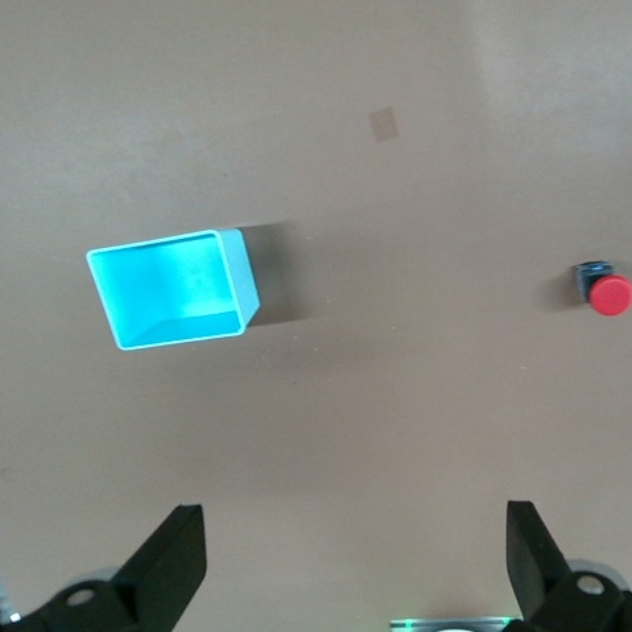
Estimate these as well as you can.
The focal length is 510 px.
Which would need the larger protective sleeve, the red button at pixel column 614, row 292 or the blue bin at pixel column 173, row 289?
the blue bin
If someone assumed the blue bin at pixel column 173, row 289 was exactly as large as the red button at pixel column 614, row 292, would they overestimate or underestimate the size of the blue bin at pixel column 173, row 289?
underestimate
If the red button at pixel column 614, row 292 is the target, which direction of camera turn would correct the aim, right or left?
right
